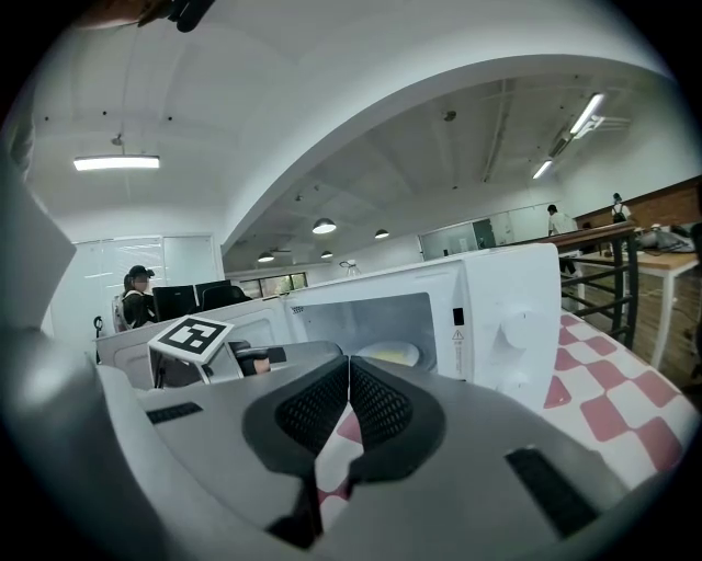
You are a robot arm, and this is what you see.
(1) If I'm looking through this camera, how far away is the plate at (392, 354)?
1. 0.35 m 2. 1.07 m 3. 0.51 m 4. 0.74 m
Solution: 1
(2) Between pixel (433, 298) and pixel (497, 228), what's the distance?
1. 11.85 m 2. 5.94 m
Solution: 2
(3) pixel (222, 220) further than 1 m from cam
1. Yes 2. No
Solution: 1
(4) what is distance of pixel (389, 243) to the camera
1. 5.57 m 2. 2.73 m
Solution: 1
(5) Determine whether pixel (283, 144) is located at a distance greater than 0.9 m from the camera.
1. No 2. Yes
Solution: 2
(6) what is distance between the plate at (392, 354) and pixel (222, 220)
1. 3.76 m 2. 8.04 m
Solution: 1
